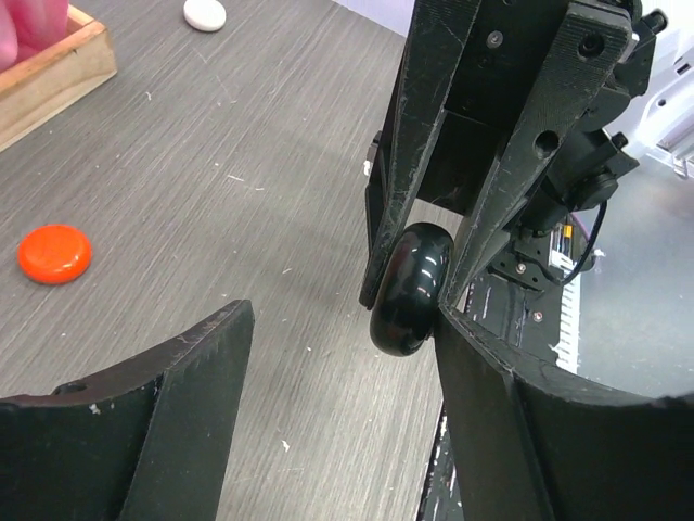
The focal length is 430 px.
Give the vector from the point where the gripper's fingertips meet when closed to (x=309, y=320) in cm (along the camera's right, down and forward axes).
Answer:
(-3.1, 3.5, 22.8)

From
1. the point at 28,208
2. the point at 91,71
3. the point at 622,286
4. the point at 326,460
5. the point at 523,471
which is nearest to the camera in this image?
the point at 523,471

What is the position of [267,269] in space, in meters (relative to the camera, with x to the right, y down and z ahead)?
(-0.073, 0.007, 0.391)

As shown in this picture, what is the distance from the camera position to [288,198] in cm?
43.6

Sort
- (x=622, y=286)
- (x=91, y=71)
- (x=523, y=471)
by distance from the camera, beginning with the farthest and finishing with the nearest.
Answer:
(x=622, y=286) > (x=91, y=71) > (x=523, y=471)

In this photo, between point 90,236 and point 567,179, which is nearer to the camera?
point 90,236

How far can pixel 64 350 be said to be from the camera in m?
0.313

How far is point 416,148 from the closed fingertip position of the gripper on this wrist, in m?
0.067

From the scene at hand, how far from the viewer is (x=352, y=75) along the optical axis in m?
0.562

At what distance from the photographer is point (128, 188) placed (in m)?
0.391

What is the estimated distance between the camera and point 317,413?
13.44 inches

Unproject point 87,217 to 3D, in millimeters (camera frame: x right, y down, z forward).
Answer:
(-226, -39, 366)

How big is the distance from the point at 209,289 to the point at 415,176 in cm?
25.8

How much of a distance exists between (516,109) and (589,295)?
0.390 m

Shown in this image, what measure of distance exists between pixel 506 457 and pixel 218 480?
0.244 ft

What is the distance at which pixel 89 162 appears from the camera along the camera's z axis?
39.2 centimetres

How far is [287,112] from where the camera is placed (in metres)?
0.495

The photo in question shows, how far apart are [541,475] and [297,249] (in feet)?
1.162

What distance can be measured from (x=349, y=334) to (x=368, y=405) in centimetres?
6.3

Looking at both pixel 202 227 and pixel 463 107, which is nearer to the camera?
pixel 463 107

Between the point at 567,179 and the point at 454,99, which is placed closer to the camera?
the point at 454,99

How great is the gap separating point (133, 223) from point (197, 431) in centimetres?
33.0

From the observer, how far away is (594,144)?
0.377 metres

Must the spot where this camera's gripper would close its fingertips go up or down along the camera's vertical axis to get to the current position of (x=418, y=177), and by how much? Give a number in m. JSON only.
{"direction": "up", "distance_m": 0.049}

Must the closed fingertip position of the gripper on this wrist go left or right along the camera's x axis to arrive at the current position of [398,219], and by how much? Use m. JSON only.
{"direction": "right", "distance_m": 0.021}

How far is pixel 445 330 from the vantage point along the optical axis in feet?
0.429

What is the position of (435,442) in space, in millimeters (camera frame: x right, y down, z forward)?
(74, 152, 357)
